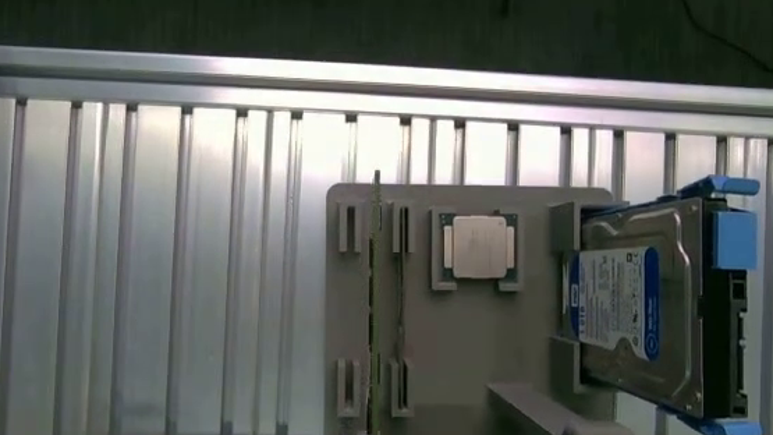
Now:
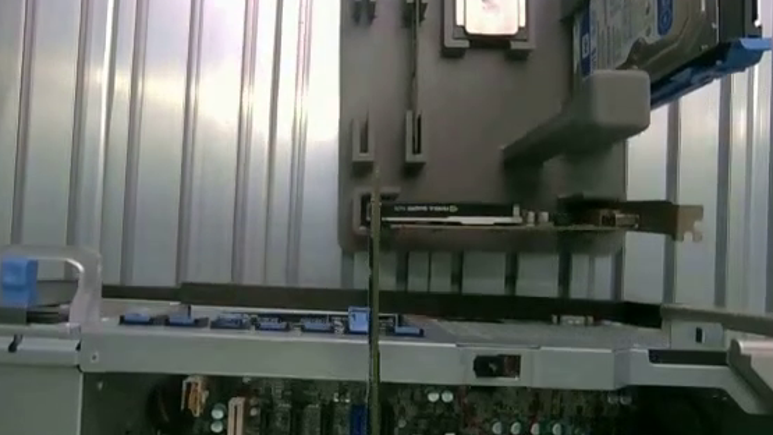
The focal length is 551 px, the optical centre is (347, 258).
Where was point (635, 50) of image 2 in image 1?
[623, 347]
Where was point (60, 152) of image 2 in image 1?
[43, 391]
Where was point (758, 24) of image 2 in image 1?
[743, 393]
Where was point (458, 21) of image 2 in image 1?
[446, 264]
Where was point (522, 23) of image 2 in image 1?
[511, 264]
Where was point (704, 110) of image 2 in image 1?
hidden
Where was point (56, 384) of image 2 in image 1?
out of view
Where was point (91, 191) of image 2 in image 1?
[74, 430]
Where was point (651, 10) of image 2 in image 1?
[638, 321]
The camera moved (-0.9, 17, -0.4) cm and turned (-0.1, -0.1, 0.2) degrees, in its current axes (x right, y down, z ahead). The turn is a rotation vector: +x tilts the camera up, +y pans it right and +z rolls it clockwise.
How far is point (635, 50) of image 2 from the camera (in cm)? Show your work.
Match in image 1: (623, 347)
Lens distortion: small
With the camera's turn undone = (623, 347) rotated by (0.1, 0.1, -0.2) degrees = (624, 345)
Disparity in y = 345 - 50 = 295 px
Pixels from centre = 345 - 258 = 87 px
Depth = (focal length · move down - pixels from centre · move ahead) / disparity = (551 · 17 - 87 · (-0.4)) / 295 = (9367 - (-34.8)) / 295 = 9401.8 / 295 = 31.9 cm
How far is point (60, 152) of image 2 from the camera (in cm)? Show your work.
Match in image 1: (43, 391)
Lens distortion: small
With the camera's turn undone = (43, 391) rotated by (0.1, 0.1, -0.2) degrees = (45, 391)
Disparity in y = 391 - 152 = 239 px
Pixels from centre = 391 - 258 = 133 px
Depth = (focal length · move down - pixels from centre · move ahead) / disparity = (551 · 17 - 133 · (-0.4)) / 239 = (9367 - (-53.2)) / 239 = 9420.2 / 239 = 39.4 cm
